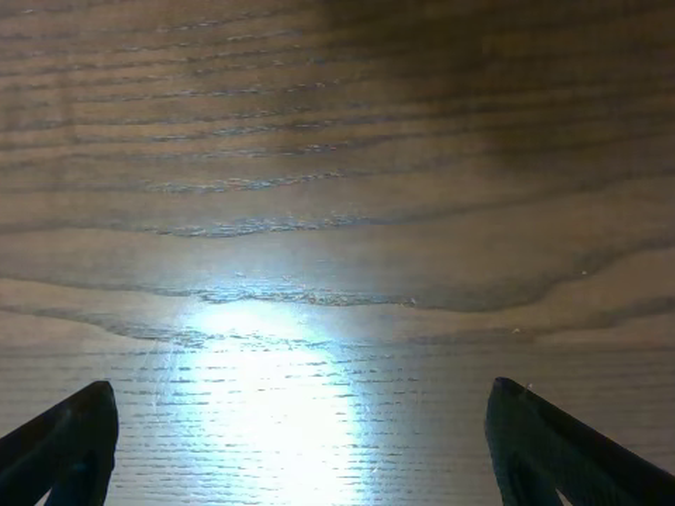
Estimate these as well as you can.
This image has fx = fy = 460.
At what distance from the camera does the spot at pixel 13,51 appear, in centimeters? -> about 15.1 centimeters
Which is closer to where the photo was taken from, the spot at pixel 281,79 or the spot at pixel 402,368? -> the spot at pixel 281,79
Which is closer: the spot at pixel 443,82, the spot at pixel 626,433? -> the spot at pixel 443,82
Calculate the distance from the spot at pixel 402,368 to the spot at pixel 443,82. In centimeters, please. -> about 10.5 centimeters
Tell me how far into the scene the spot at pixel 2,312 sits, measured from the camera. In centimeters, please. -> about 17.9 centimeters
